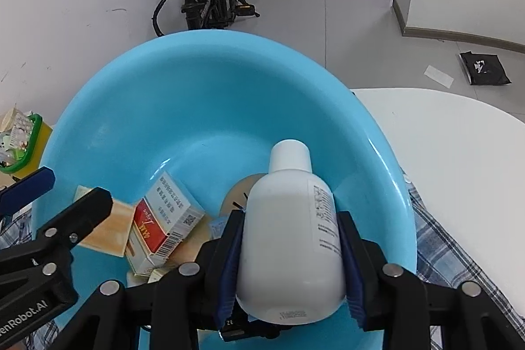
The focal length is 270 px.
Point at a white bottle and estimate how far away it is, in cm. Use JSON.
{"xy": [293, 233], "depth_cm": 9.2}
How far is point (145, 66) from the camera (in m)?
0.188
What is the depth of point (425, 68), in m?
1.230
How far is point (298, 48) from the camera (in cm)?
139.7
